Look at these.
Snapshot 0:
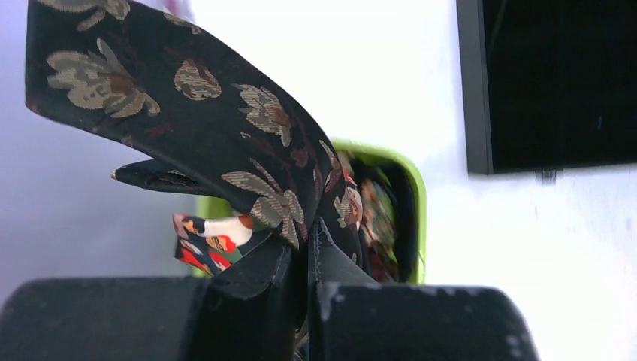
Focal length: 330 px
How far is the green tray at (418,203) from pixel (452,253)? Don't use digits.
one hundred twenty-eight millimetres
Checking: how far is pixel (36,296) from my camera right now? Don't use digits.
thirty-three millimetres
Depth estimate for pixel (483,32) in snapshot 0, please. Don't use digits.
three hundred fifty-seven millimetres
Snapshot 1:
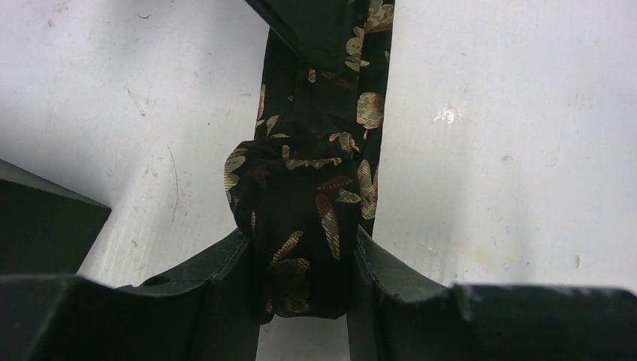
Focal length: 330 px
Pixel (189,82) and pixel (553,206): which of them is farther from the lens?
pixel (189,82)
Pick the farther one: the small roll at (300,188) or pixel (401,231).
pixel (401,231)
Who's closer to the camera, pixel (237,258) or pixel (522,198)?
pixel (237,258)
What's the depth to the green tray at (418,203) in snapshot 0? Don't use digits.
three hundred seventy-three millimetres
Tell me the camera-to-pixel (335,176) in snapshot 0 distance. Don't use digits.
one hundred fifty-one millimetres
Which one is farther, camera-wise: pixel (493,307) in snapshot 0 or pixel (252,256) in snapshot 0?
pixel (252,256) in snapshot 0
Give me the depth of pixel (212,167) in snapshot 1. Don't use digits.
one hundred seventy millimetres
